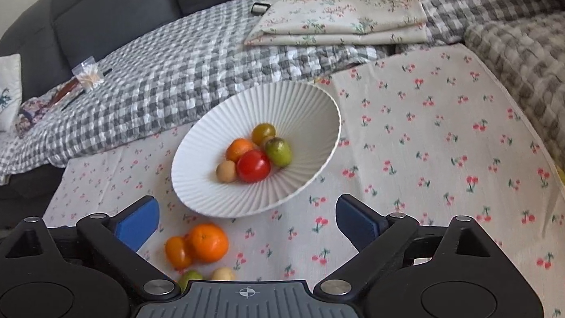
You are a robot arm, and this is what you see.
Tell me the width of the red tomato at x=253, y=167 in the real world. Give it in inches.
About 1.5 inches.
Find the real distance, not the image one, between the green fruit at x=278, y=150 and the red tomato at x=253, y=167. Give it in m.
About 0.034 meters.
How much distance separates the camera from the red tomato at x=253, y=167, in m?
About 0.336 meters.
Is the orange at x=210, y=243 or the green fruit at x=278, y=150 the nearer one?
The orange.
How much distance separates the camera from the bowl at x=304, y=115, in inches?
About 14.6 inches.
